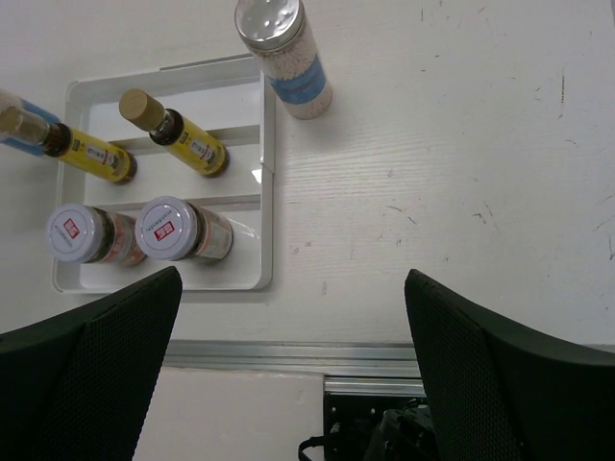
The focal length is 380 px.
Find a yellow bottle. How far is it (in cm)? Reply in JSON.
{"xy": [169, 129], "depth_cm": 34.5}
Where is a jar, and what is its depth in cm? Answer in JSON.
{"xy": [274, 29], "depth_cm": 30.2}
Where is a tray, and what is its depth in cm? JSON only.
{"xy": [225, 95], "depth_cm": 46.6}
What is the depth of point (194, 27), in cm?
49.6
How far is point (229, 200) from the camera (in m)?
0.434
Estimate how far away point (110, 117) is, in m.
0.499
